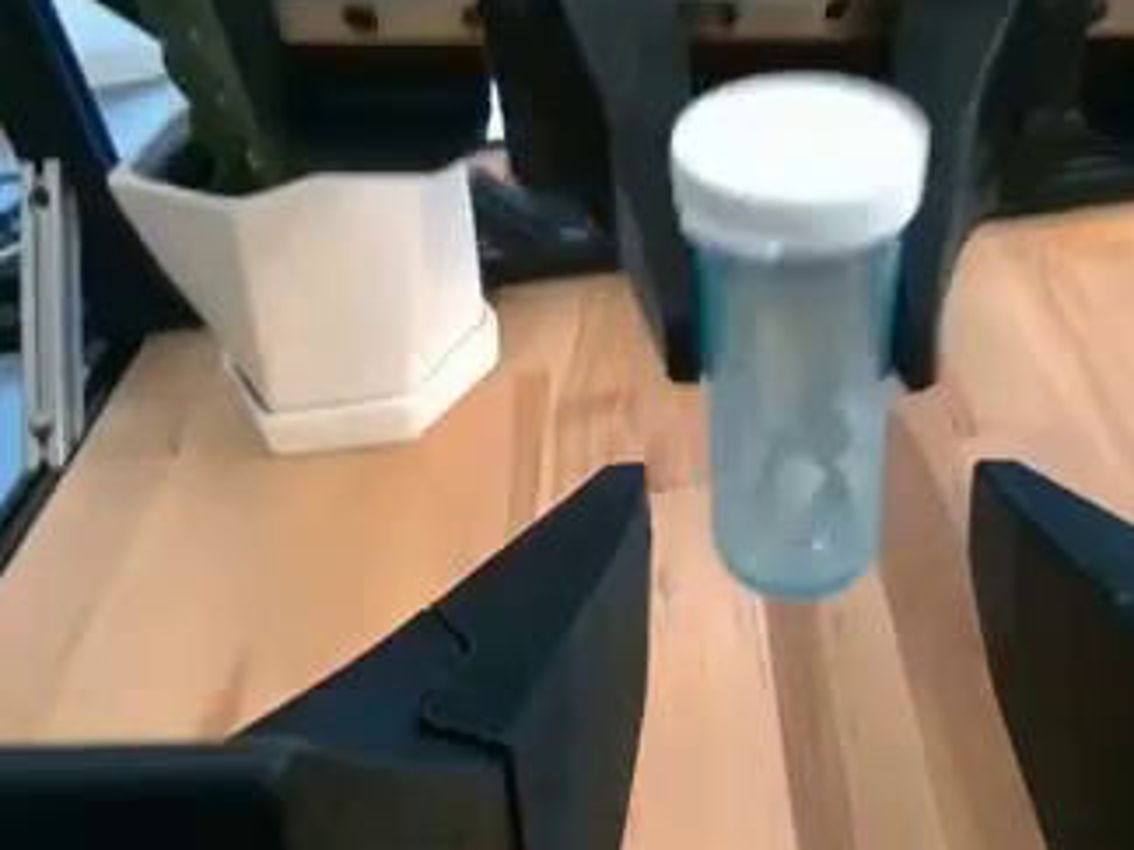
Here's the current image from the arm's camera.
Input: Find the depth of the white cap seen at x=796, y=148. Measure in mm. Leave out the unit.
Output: 117
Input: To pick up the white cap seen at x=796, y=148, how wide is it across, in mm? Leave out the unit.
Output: 26
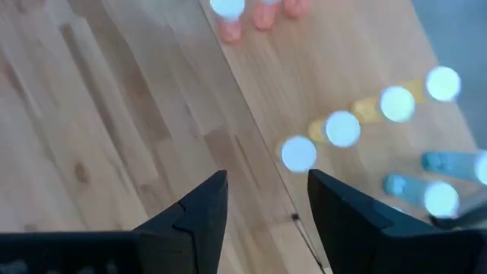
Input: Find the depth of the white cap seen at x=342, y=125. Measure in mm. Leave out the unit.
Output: 184
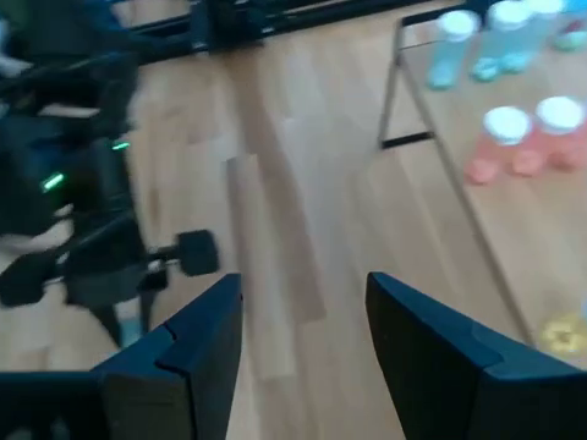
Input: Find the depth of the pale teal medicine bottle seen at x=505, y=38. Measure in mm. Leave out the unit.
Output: 315
